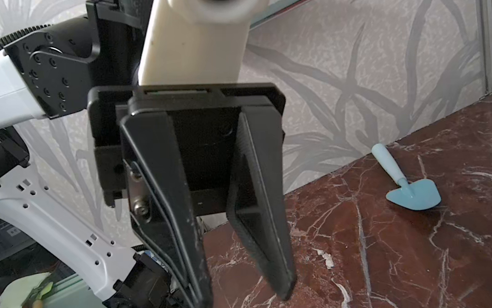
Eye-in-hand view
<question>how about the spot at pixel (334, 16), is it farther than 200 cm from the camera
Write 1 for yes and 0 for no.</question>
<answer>0</answer>
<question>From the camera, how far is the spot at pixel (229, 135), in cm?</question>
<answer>Close to 16.2 cm.</answer>
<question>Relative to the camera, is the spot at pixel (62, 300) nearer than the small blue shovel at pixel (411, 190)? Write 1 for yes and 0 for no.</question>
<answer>0</answer>
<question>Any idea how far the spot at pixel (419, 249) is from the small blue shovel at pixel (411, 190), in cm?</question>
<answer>About 11.8 cm apart.</answer>
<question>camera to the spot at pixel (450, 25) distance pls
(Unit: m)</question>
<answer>It's roughly 0.693 m from the lens.</answer>
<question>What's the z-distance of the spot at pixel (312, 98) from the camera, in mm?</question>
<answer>Around 712 mm.</answer>
